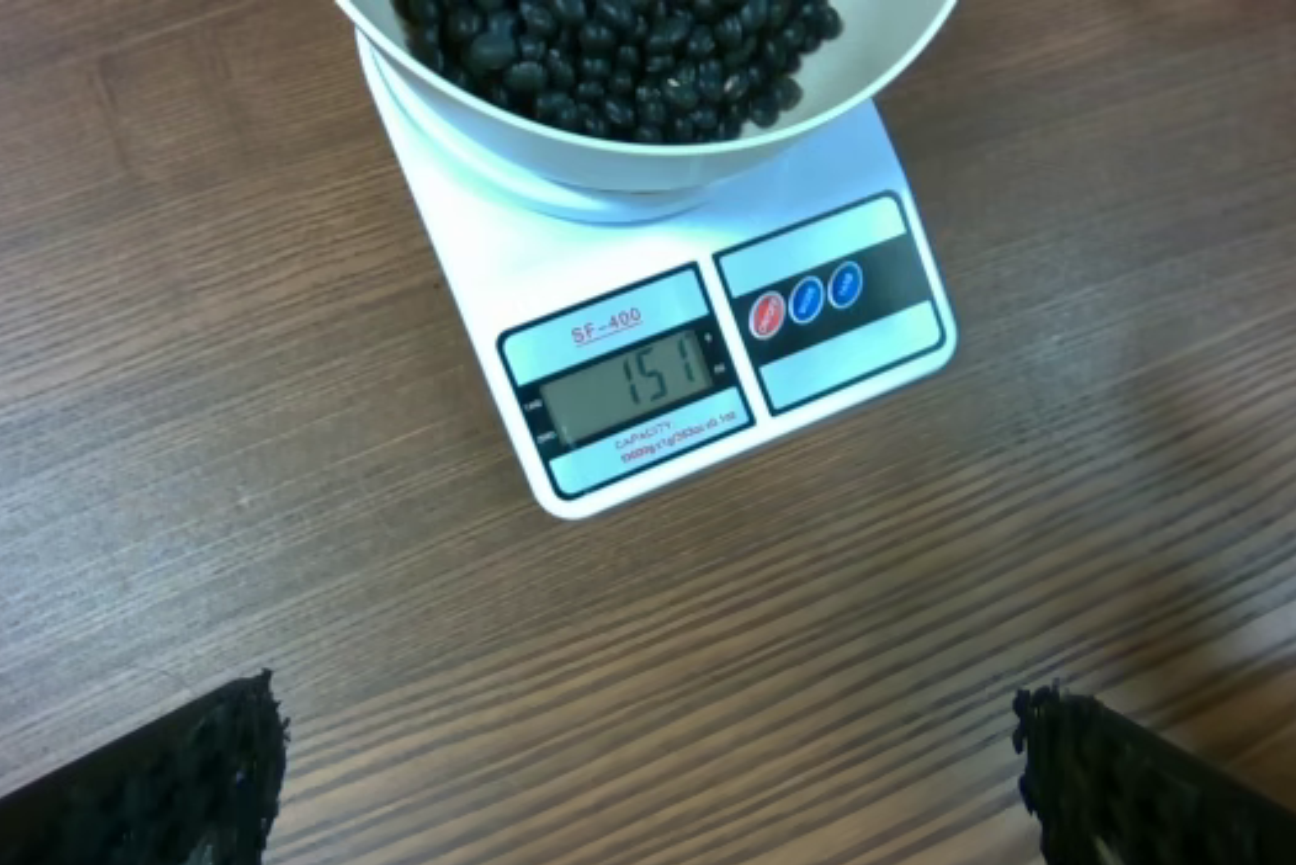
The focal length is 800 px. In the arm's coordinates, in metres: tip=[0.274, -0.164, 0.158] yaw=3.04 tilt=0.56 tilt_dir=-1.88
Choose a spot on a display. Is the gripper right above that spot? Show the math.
Display: pixel (651, 378)
Spot straight below the gripper: (600, 596)
Offset right in the image ≈ 0.014 m
Offset up in the image ≈ 0.070 m
Image right, in the arm's axes = (cos(yaw), sin(yaw)) = (cos(3.04), sin(3.04)) = (-0.995, 0.101)
Image up, in the arm's axes = (-sin(yaw), cos(yaw)) = (-0.101, -0.995)
Move = offset right × image right + offset up × image up = 0.014 × (-0.995, 0.101) + 0.070 × (-0.101, -0.995) = (-0.021, -0.068) m
New position = tip + move = (0.274, -0.164) + (-0.021, -0.068) = (0.253, -0.232) m
Length of the move = √((-0.021)² + (-0.068)²) = 0.071 m
Lined up (within 0.02 m)? 0.071 ≥ 0.02, so no
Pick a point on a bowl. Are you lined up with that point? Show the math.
Bowl: pixel (535, 146)
Spot straight below the gripper: (600, 596)
Offset right in the image ≈ -0.021 m
Offset up in the image ≈ 0.106 m
Image right, in the arm's axes = (cos(yaw), sin(yaw)) = (cos(3.04), sin(3.04)) = (-0.995, 0.101)
Image up, in the arm's axes = (-sin(yaw), cos(yaw)) = (-0.101, -0.995)
Move = offset right × image right + offset up × image up = -0.021 × (-0.995, 0.101) + 0.106 × (-0.101, -0.995) = (0.010, -0.108) m
New position = tip + move = (0.274, -0.164) + (0.010, -0.108) = (0.284, -0.272) m
Length of the move = √(0.010² + (-0.108)²) = 0.108 m
Lined up (within 0.02 m)? 0.108 ≥ 0.02, so no
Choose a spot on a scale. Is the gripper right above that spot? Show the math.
Scale: pixel (696, 319)
Spot straight below the gripper: (600, 596)
Offset right in the image ≈ 0.028 m
Offset up in the image ≈ 0.089 m
Image right, in the arm's axes = (cos(yaw), sin(yaw)) = (cos(3.04), sin(3.04)) = (-0.995, 0.101)
Image up, in the arm's axes = (-sin(yaw), cos(yaw)) = (-0.101, -0.995)
Move = offset right × image right + offset up × image up = 0.028 × (-0.995, 0.101) + 0.089 × (-0.101, -0.995) = (-0.037, -0.086) m
New position = tip + move = (0.274, -0.164) + (-0.037, -0.086) = (0.237, -0.250) m
Length of the move = √((-0.037)² + (-0.086)²) = 0.094 m
Lined up (within 0.02 m)? 0.094 ≥ 0.02, so no
